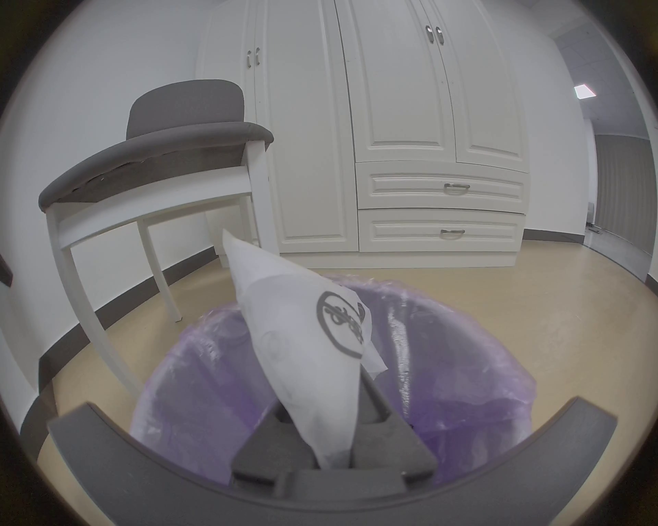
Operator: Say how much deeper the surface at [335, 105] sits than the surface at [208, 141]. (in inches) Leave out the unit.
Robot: 15.1
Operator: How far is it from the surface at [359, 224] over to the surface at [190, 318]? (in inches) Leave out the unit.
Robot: 29.1
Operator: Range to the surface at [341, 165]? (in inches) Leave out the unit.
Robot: 25.0
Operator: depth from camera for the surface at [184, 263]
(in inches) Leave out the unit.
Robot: 34.8
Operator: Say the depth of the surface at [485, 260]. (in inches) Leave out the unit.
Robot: 25.8
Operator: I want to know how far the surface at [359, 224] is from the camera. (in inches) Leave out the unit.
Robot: 28.1
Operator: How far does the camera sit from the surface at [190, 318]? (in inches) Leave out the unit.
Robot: 20.3
